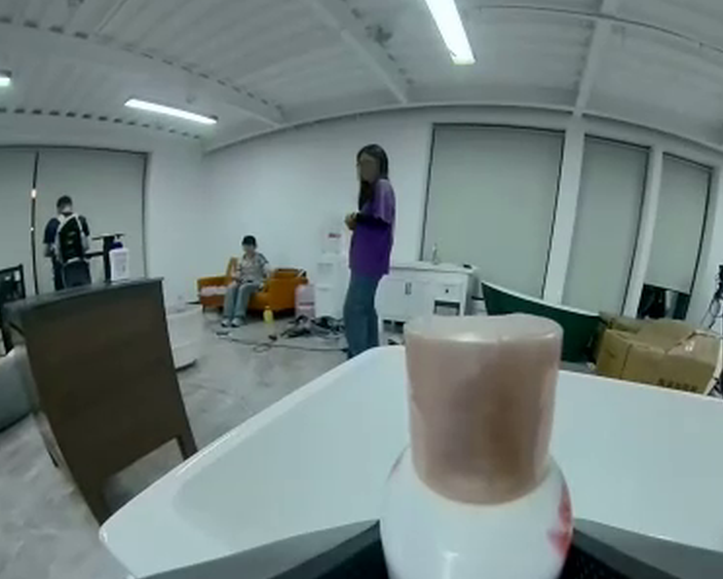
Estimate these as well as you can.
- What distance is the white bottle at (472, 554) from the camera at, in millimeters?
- 42 millimeters
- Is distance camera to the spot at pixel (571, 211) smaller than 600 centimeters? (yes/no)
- yes
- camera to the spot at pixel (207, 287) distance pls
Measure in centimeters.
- 456.8 centimeters
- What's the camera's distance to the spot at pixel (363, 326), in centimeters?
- 205.0 centimeters
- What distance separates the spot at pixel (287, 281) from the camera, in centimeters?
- 410.5 centimeters
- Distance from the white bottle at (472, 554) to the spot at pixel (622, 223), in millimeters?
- 3828 millimeters
